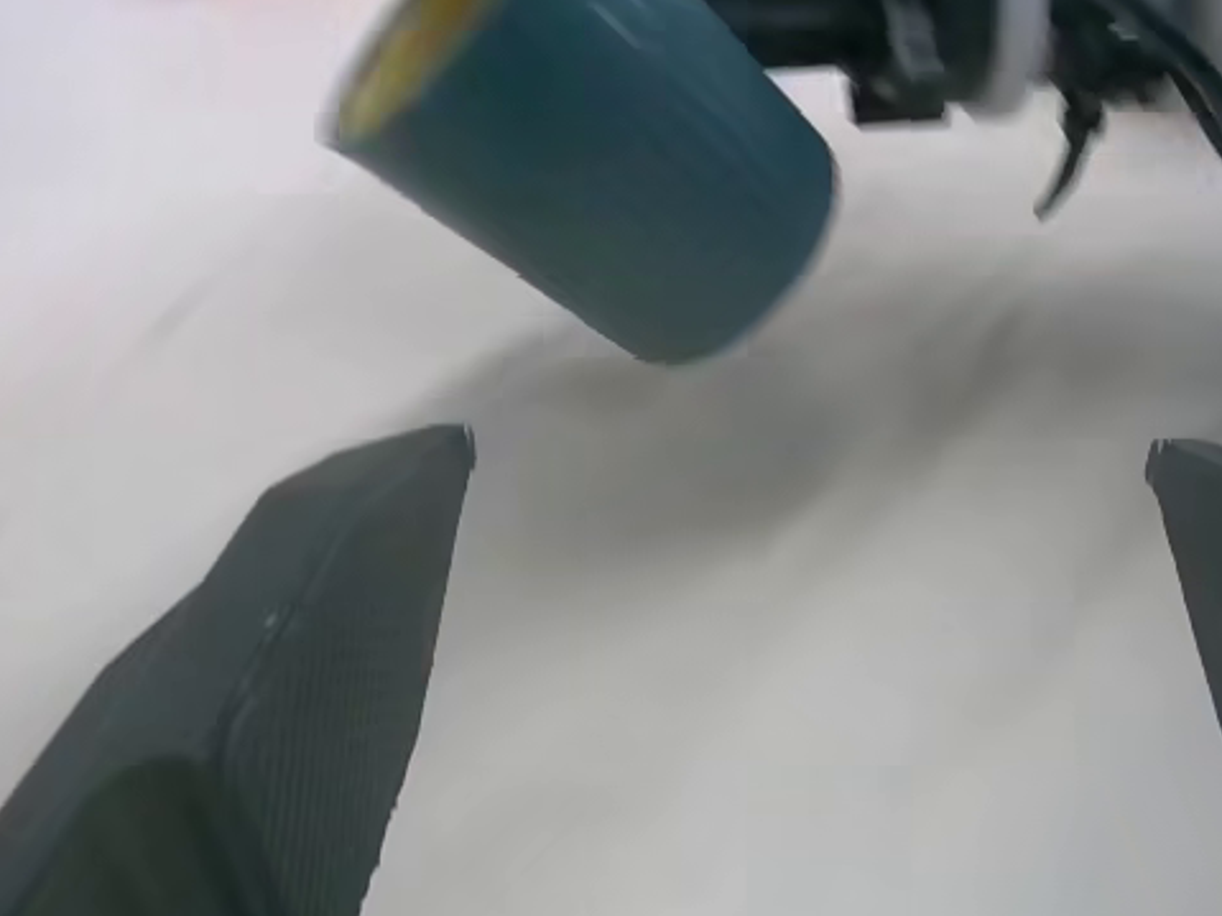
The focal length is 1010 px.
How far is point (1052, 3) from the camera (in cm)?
26.2
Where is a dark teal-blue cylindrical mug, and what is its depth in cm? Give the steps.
Pixel: (687, 182)
Edge pixels: (495, 256), (710, 10)
Apparent size = √((710 - 495)² + (256 - 10)²) = 327 px
True size ≈ 7.5 cm
Depth = focal length × true size / apparent size = 1010 × 7.5 / 327 = 23.2 cm
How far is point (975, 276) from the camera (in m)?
0.352
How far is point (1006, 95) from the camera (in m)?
0.265
